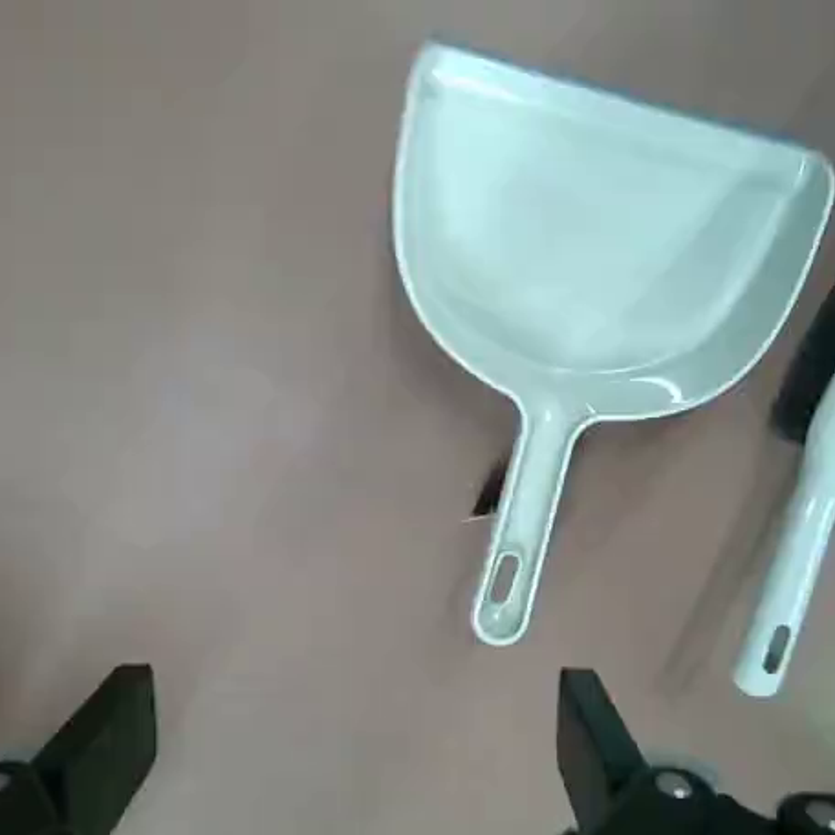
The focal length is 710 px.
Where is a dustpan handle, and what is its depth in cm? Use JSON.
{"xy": [548, 438], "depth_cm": 38.4}
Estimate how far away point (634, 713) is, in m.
0.491
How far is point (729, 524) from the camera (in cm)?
45.0
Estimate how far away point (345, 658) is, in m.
0.486
